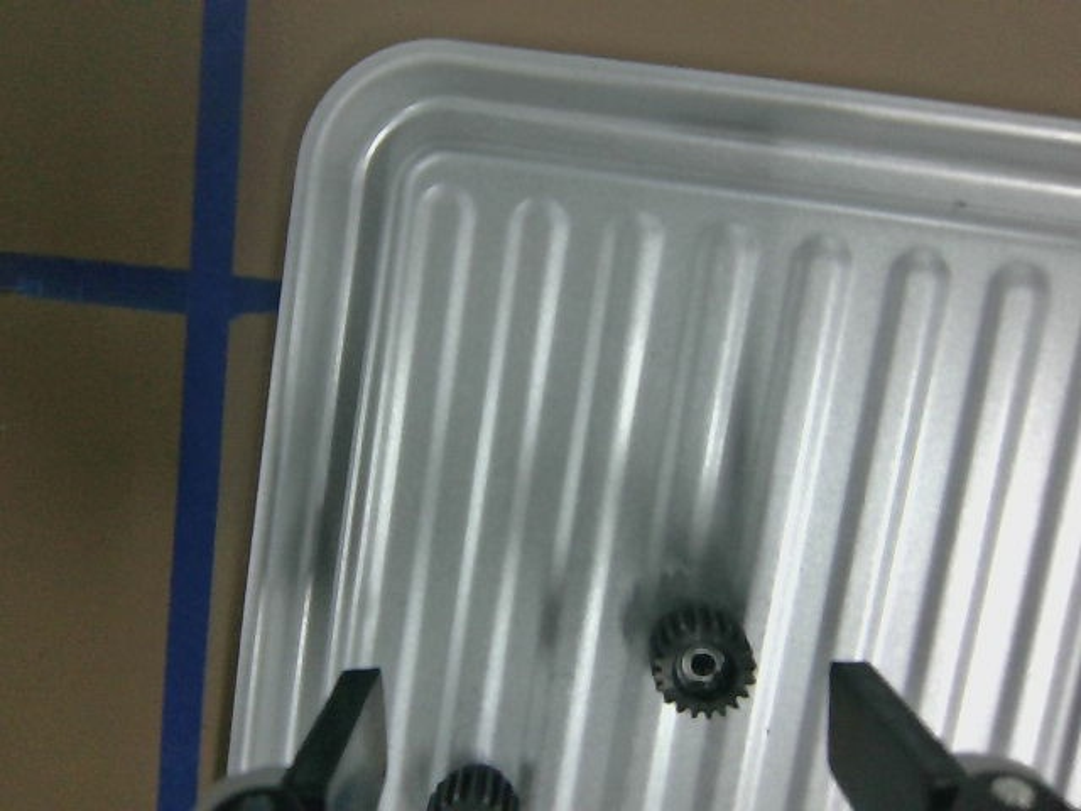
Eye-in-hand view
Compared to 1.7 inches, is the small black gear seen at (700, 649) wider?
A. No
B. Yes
A
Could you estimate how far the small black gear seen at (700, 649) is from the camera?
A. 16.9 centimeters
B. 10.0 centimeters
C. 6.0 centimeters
A
